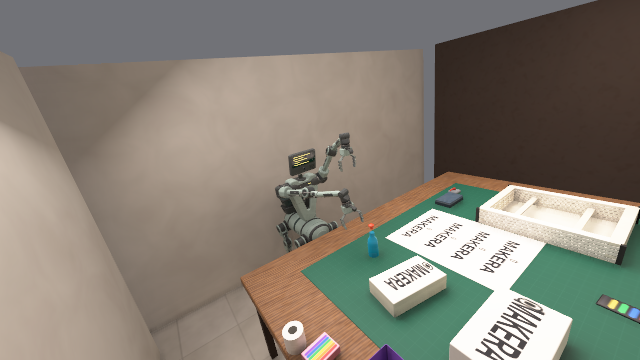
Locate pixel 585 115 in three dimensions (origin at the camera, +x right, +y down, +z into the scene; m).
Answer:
(2.541, -0.617, 2.338)

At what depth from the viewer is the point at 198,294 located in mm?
2371

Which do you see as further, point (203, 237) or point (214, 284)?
point (214, 284)

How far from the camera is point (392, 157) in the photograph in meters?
3.619

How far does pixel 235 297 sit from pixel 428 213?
6.615ft

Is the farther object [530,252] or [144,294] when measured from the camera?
[144,294]

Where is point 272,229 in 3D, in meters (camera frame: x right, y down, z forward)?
(-0.525, 0.547, 2.699)

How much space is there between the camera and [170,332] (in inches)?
85.33

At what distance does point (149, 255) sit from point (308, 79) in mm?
2227

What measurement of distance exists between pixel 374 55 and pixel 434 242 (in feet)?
7.946

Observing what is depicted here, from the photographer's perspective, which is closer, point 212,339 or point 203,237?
point 212,339

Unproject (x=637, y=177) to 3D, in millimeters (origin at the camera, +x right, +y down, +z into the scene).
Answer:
(2848, -22, 2192)

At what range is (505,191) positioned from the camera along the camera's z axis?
196.2 cm

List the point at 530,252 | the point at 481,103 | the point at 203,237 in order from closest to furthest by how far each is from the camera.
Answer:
the point at 530,252 → the point at 203,237 → the point at 481,103

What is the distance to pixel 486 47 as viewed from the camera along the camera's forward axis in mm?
2812

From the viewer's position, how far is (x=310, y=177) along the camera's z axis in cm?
220.0

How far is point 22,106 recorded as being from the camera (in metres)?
1.207

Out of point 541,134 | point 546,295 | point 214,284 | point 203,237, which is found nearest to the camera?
point 546,295

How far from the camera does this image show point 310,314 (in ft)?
4.158

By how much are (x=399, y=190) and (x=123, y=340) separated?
351.3 cm

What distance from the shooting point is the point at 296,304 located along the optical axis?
134.2 cm

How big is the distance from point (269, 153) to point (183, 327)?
69.97 inches

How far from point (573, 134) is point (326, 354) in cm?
311.7
